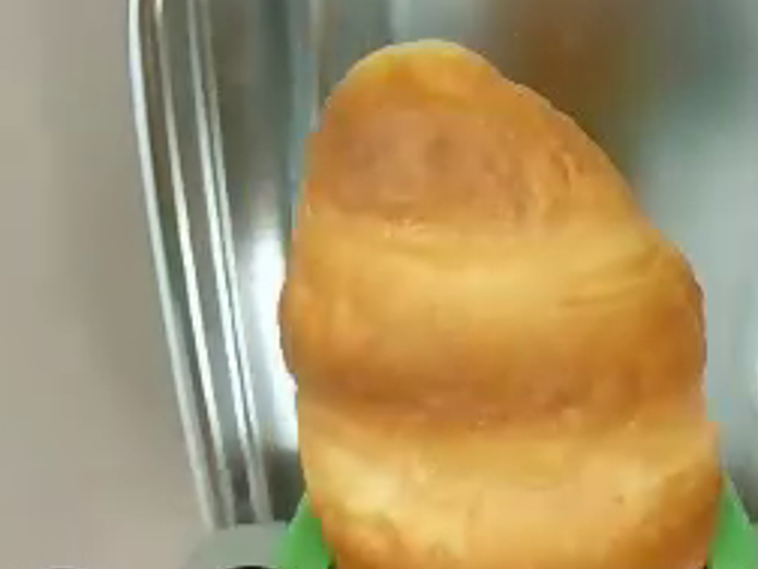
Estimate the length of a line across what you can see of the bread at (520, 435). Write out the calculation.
Actual span ≈ 4.2 cm
Opposite edges: (304, 467), (706, 409)
Span in the image = √((706 - 304)² + (467 - 409)²) = 406 px
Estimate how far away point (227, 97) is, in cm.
17.1
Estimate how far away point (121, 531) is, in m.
0.25
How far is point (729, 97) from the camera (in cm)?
19.6
